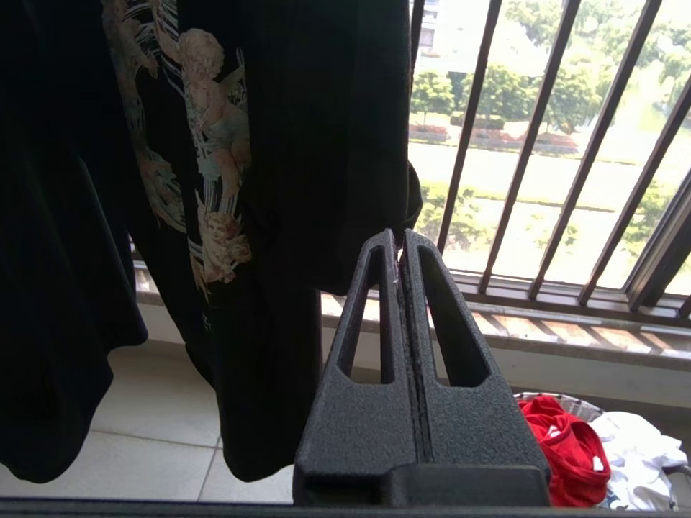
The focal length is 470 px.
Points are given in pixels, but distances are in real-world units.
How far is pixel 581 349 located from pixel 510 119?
59.3 cm

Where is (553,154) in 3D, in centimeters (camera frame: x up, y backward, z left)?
(21.4, -94.8, -42.5)

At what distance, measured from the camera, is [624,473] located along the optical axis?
0.80 meters

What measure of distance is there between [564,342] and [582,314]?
0.09m

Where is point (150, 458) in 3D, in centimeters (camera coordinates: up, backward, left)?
(-49.0, -114.4, 48.0)

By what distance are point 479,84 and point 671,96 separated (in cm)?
35.7

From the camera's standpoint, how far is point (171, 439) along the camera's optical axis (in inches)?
46.49

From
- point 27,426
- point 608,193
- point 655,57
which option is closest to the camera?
point 27,426

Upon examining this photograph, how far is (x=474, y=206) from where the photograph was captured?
1.05m

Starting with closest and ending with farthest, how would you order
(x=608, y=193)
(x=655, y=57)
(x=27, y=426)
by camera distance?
1. (x=27, y=426)
2. (x=655, y=57)
3. (x=608, y=193)

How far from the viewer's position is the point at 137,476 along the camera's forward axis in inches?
43.80

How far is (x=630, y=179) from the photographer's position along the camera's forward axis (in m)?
0.97

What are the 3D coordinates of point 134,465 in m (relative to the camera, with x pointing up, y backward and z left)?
(-0.503, -1.131, 0.513)

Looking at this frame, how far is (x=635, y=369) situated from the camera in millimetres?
1148

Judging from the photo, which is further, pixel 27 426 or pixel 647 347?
pixel 647 347

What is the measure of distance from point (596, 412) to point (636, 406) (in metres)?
0.47

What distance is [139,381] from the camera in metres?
1.29

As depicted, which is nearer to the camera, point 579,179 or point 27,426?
point 27,426

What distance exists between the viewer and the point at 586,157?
0.93m

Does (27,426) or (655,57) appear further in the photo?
(655,57)

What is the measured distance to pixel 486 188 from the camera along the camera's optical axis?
1023 mm

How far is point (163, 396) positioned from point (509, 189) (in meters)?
1.02

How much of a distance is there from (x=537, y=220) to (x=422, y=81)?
1.382 feet
